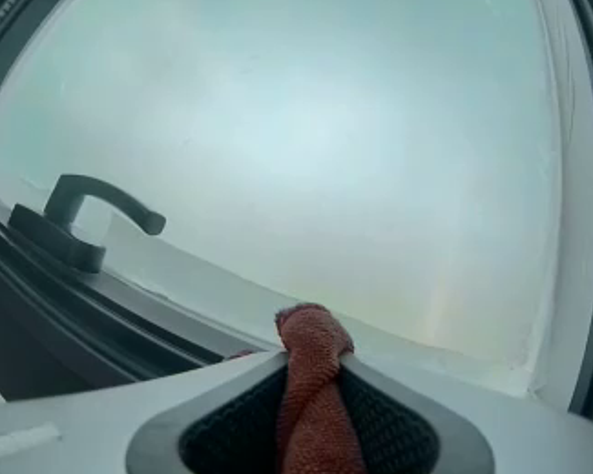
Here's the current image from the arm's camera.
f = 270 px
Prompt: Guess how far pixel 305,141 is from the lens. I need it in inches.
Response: 8.0 in

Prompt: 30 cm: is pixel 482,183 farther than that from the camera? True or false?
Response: false

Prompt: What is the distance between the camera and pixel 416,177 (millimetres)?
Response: 187 mm

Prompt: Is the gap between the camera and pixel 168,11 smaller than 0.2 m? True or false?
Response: false

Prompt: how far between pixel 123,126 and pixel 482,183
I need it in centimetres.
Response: 31.9 cm

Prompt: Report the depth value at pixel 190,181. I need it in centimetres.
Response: 21.0 cm

